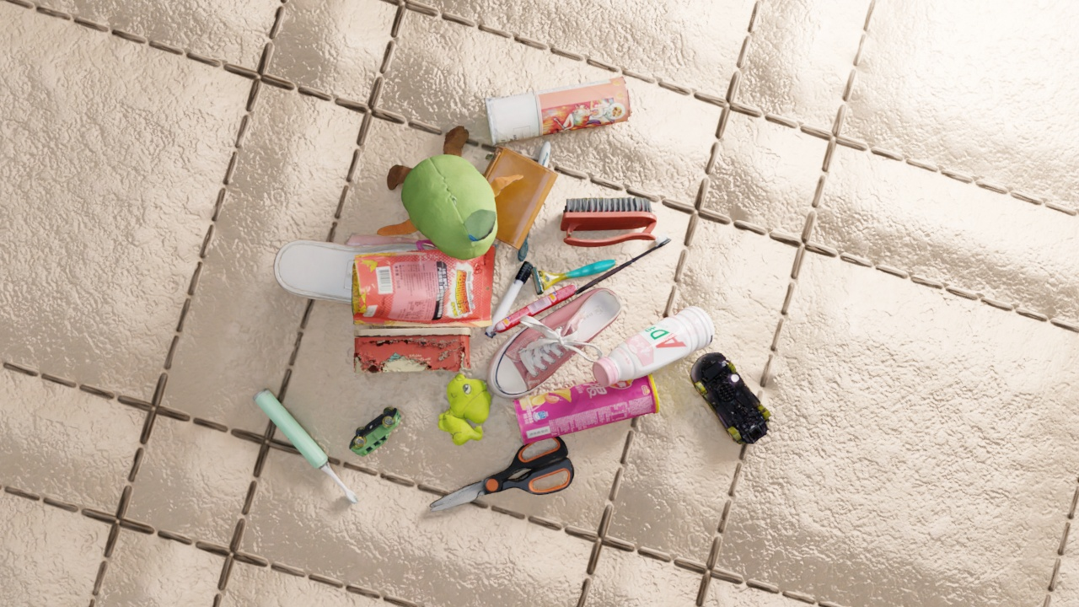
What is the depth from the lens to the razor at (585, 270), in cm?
118.6
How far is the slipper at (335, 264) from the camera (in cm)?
115.9
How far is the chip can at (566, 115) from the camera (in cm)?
117.0
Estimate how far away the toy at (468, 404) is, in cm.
117.4
